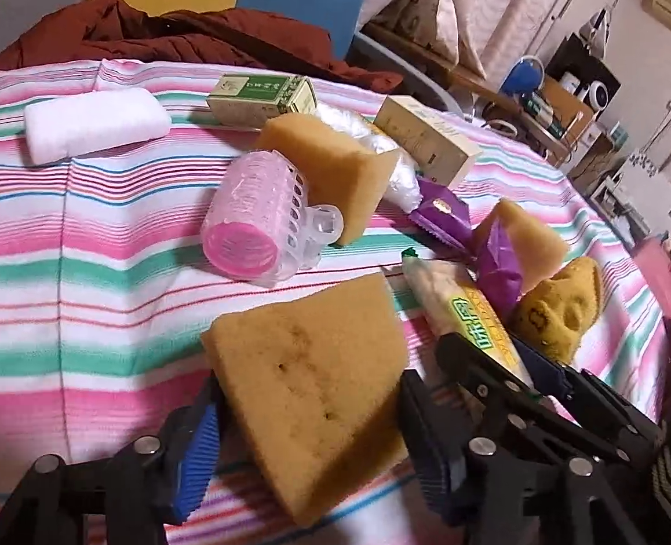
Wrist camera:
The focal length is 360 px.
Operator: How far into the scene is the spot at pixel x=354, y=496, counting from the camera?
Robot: About 115 millimetres from the camera.
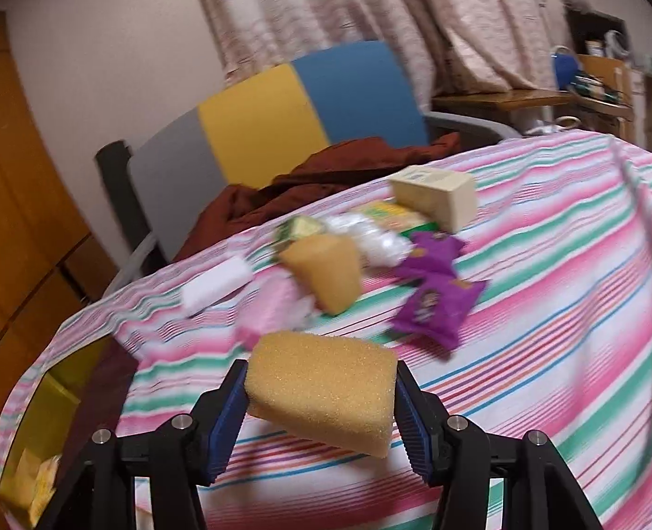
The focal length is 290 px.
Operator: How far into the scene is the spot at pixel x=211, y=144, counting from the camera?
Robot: About 917 millimetres from the camera.
